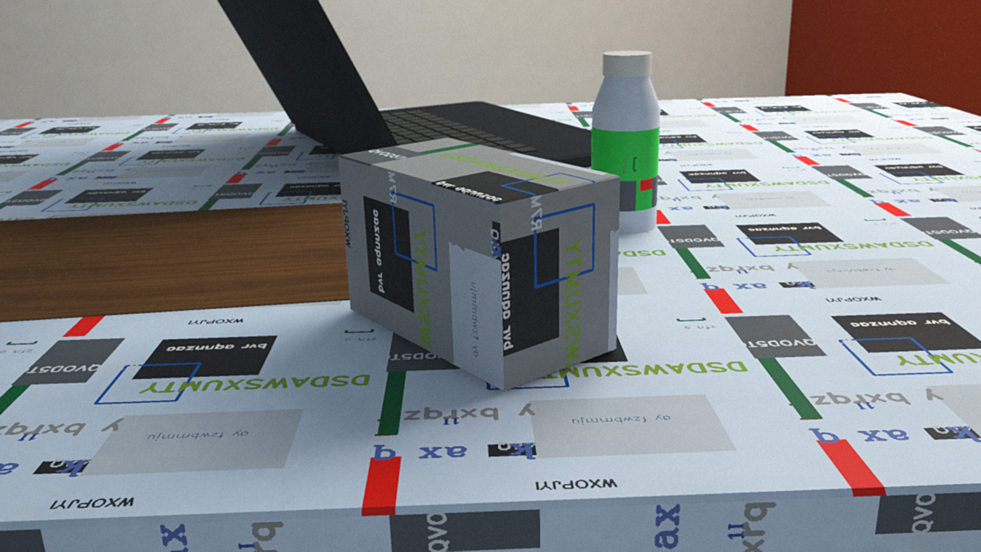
Q: Which sits closer to the camera, the bottle at (628, 136) or the box at (483, 255), in this frame?
A) the bottle B) the box
A: B
Q: Tell me the distance from the camera to the laptop at (347, 106).
A) 27.7 in B) 16.0 in
A: A
Q: Who is nearer to the camera, point (429, 276) or point (815, 59)?
A) point (815, 59) B) point (429, 276)
A: B
Q: Would you say point (455, 350) sits under 8 in away from the camera?
A) No B) Yes
A: A
Q: Estimate depth: point (360, 312).
A) 17.7 in B) 49.0 in C) 29.5 in D) 10.7 in
A: A
